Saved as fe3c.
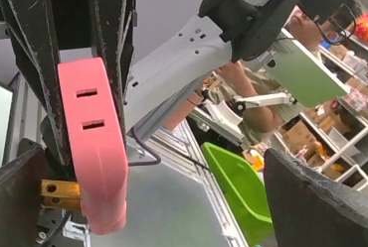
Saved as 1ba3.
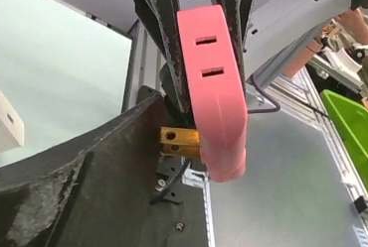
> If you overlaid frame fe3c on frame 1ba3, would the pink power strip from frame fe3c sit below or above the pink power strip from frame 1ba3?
below
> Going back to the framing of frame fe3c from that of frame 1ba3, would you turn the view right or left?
right
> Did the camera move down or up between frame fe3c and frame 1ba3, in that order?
down
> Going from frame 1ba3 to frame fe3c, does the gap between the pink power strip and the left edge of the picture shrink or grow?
shrink
